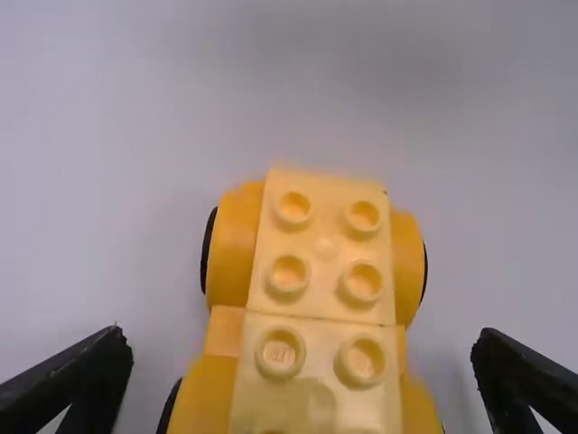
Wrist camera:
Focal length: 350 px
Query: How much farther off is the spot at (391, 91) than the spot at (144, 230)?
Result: 5 cm
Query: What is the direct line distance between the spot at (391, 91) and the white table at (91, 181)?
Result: 14 cm
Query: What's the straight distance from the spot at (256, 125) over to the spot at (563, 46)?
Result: 20 cm
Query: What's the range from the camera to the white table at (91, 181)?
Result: 12 cm
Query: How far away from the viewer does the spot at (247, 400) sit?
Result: 6 cm
